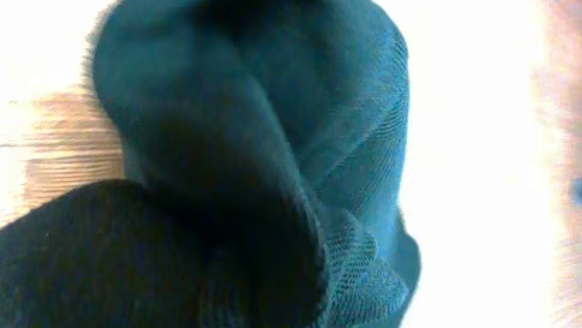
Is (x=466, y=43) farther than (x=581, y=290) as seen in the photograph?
No

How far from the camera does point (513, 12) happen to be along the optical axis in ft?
1.399

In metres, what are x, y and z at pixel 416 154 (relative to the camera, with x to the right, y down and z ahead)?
(0.089, -0.006, 0.344)

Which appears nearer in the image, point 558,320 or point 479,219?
point 479,219

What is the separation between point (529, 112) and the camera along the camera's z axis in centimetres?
48.1

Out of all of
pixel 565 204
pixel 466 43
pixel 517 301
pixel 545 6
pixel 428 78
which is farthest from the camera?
pixel 565 204

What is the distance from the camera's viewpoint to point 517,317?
0.535m

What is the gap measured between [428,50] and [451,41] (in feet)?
0.104

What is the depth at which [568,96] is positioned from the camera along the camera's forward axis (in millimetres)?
552

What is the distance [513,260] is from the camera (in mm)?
503

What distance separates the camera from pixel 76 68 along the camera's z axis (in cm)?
16.7

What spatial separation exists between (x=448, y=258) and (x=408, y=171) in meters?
0.105

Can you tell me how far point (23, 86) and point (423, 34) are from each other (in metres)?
0.264

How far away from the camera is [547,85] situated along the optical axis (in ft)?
1.654

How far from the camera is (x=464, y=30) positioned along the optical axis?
37.0 centimetres

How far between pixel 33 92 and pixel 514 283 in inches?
20.08

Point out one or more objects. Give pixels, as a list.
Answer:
- dark fabric (247, 200)

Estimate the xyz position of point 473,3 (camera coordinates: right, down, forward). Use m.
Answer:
(0.140, -0.124, 0.375)
